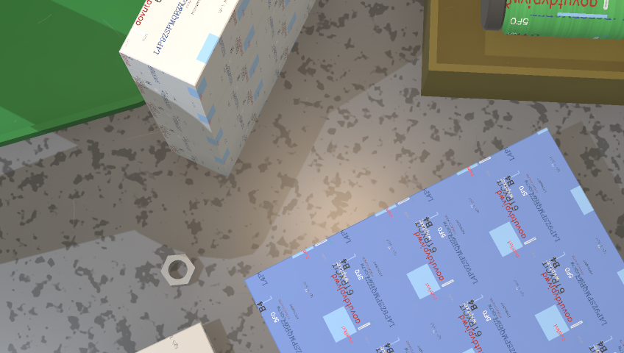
What's the distance to the point at <137, 50> from the camera position in centimeters? -> 75.0cm.
i need the depth for the nut located at <168, 268>
Answer in centimeters. -> 98.4cm.
Report the depth value at the point at <256, 20>. Answer in centimeters. -> 83.8cm.
Has the point at <505, 214> got more than 40cm of space between it and the camera? (yes/no) -> Yes.
How far off is the point at <568, 24> from whoever took this picture in centimeters? -> 98.2cm.
